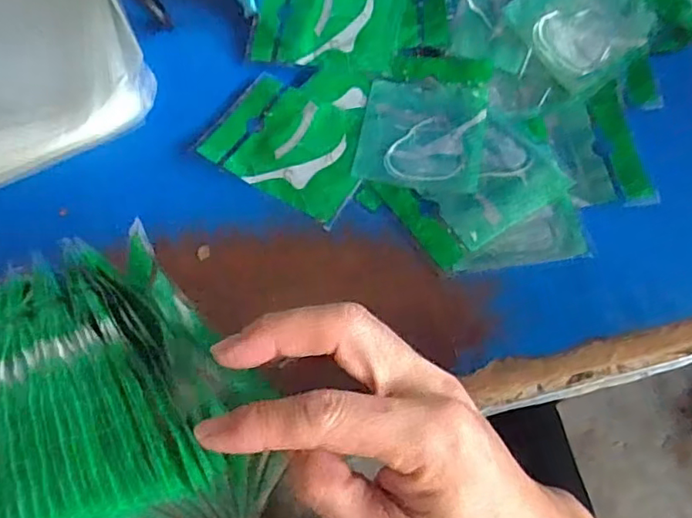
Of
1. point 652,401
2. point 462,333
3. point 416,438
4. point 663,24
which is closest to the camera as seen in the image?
point 416,438

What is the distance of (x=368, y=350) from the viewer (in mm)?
219

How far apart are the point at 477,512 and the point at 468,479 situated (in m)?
0.014

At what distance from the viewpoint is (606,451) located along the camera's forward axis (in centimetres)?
104.1

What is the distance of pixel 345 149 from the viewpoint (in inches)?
19.06

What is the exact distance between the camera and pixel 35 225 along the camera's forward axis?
1.538 feet

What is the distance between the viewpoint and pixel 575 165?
468mm

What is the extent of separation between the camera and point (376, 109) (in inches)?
19.69

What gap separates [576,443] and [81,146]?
95.9cm

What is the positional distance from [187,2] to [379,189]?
0.916ft

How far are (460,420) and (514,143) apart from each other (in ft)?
1.068

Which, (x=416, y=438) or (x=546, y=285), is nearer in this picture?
(x=416, y=438)

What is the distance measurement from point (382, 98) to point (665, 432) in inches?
36.31

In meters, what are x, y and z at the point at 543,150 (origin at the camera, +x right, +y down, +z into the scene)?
(0.161, -0.088, 0.470)

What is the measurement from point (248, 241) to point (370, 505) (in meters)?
0.272

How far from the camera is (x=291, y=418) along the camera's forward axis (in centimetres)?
20.2

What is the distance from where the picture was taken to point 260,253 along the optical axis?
44.9 cm

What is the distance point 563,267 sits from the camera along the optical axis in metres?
0.421

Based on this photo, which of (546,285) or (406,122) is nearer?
(546,285)

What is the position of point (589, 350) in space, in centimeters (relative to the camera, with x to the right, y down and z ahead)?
(16.7, 6.3, 39.5)

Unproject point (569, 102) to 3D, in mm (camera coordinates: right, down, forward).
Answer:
(193, -135, 498)

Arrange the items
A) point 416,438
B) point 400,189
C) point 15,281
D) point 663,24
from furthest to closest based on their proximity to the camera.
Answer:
point 663,24 → point 400,189 → point 15,281 → point 416,438

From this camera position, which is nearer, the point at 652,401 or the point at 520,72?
the point at 520,72
